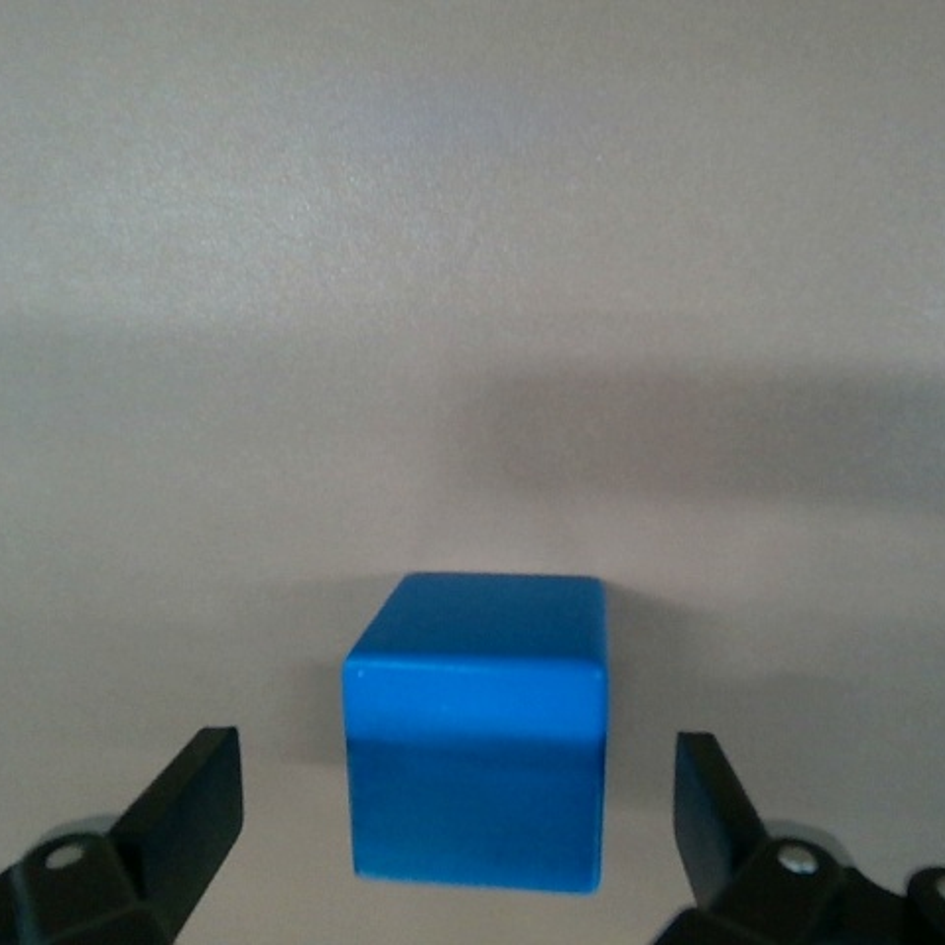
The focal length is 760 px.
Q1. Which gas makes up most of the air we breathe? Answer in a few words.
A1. Nitrogen gas

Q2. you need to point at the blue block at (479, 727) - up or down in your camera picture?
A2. Up

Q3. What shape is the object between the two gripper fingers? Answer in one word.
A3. Cube

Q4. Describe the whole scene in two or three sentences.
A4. A single bright blue block with slightly rounded edges sits on a plain greyish-beige surface. Two black gripper fingers reach in from the bottom corners, one on each side of it. Soft shadows fall across the otherwise empty surface.

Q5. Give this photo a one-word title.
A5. Grasp

